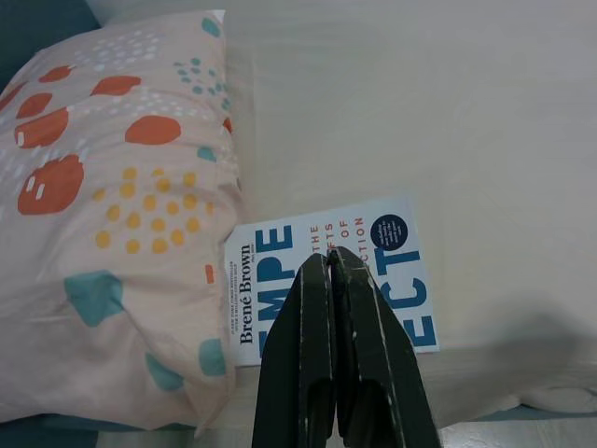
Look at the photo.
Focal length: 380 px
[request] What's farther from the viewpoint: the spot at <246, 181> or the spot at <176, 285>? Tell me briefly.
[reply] I'd go with the spot at <246, 181>.
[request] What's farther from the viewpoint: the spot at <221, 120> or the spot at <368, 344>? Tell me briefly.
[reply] I'd go with the spot at <221, 120>.
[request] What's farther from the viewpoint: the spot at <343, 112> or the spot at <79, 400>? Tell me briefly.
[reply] I'd go with the spot at <343, 112>.
